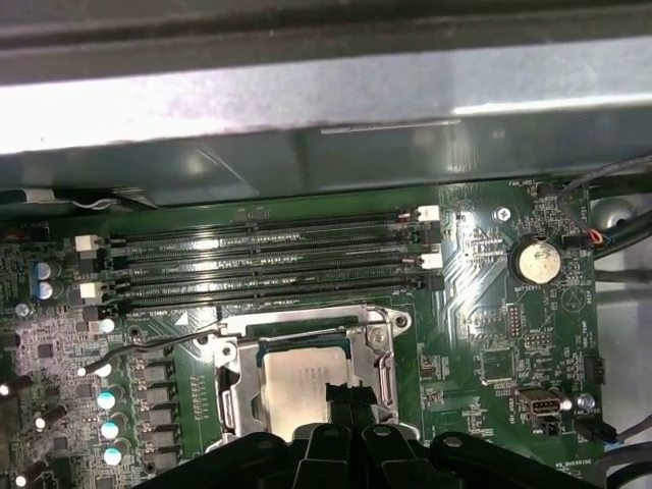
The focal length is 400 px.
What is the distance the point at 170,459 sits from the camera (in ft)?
0.613

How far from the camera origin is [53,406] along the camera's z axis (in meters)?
0.191

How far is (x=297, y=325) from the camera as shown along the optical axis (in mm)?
191

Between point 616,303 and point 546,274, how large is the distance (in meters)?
0.058

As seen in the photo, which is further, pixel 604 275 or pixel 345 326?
pixel 604 275

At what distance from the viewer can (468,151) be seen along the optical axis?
0.391 feet

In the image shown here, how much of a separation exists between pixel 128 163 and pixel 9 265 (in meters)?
0.126

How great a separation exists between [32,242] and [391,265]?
17.0cm

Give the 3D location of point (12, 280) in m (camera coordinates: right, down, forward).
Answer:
(-0.149, 0.015, 0.189)

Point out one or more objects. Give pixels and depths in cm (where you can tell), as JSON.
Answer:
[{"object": "cpu", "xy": [295, 392], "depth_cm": 18.5}, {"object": "thin latch wire", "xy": [153, 345]}, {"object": "socket", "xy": [232, 382], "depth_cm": 19.0}]

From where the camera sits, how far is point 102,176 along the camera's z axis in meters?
0.132

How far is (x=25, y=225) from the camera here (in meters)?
0.187

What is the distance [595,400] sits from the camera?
7.77 inches

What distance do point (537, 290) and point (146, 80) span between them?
200mm

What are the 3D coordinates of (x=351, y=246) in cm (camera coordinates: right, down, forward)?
(1.2, -0.2, 19.0)

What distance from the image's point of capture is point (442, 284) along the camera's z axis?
17.5 cm

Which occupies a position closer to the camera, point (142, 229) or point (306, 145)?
point (306, 145)

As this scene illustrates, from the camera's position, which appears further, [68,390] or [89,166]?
[68,390]
